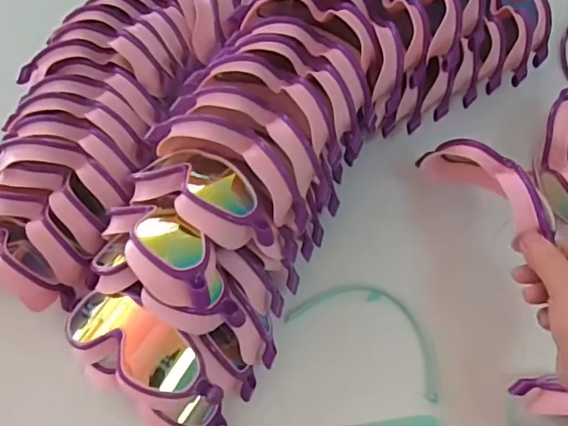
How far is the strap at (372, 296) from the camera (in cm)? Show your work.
Opposite edges: (287, 312), (438, 396)
Actual size ~ 16.0 cm
Size in the image = sqrt((438 - 287)**2 + (396 - 312)**2) = 173 px
Focal length ~ 520 px
Depth = focal length * actual size / size in the image = 520 * 16.0 / 173 = 48.1 cm
